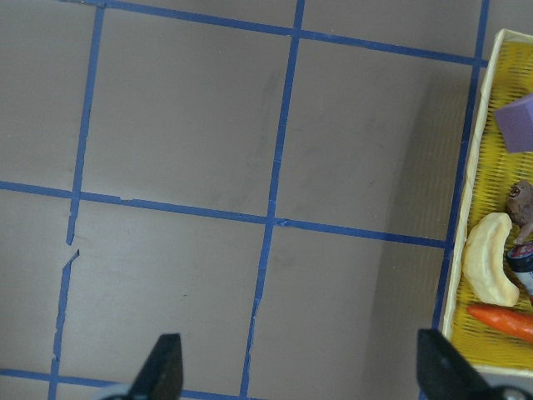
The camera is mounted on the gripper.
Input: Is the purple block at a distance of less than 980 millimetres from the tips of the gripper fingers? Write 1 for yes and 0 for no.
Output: 1
